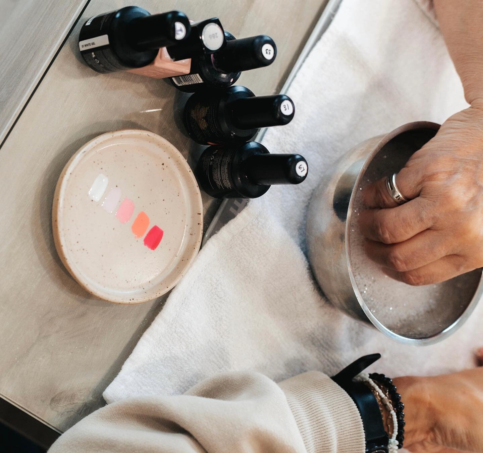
### Estimate depth: the nail polish bottle cap at pixel (x=246, y=54).
~383 mm

### From where this photo was taken, how far away is the pink nail polish bottle at pixel (x=163, y=66)?
~392 mm

### Camera-to-nude nail polish bottle at pixel (x=188, y=47) range?
~380 mm

### At what distance from the camera does the black nail polish bottle at pixel (x=247, y=170) appear?
~430 mm

### Give the depth of the round pottery palette relative to the camera.
~428 mm

### Give an estimate of the distance between the round pottery palette at pixel (x=127, y=216) and the pink nail polish bottle at pixel (x=163, y=66).
~97 mm

